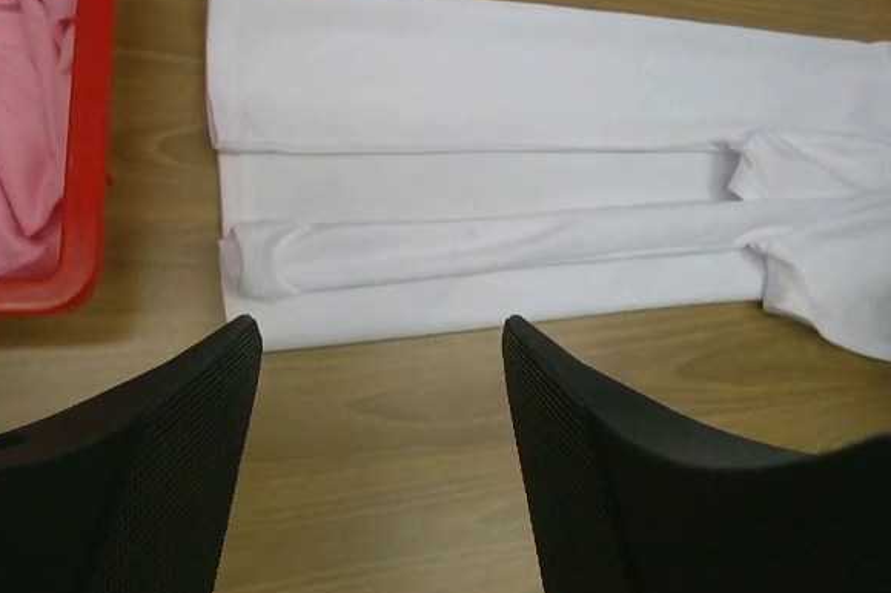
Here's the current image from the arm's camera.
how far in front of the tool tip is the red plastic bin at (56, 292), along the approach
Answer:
The red plastic bin at (56, 292): 5.1 cm.
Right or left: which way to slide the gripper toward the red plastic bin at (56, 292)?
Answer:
The answer is left.
